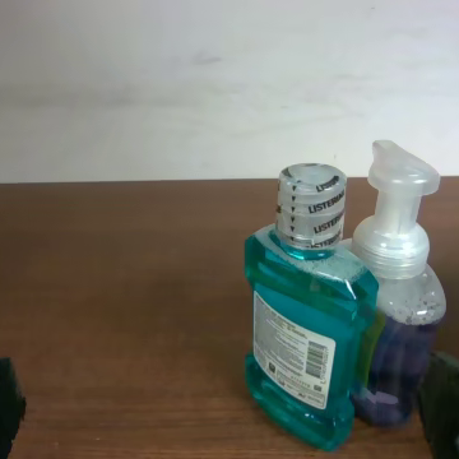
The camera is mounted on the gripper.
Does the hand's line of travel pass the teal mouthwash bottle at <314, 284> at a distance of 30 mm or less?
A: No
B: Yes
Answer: A
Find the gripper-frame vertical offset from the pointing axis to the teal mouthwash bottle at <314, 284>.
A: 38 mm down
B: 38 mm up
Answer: A
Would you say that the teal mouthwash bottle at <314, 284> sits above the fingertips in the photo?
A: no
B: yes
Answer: B
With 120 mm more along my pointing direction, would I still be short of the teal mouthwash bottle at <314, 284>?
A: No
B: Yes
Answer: A
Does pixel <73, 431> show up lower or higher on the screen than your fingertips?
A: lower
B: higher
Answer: A
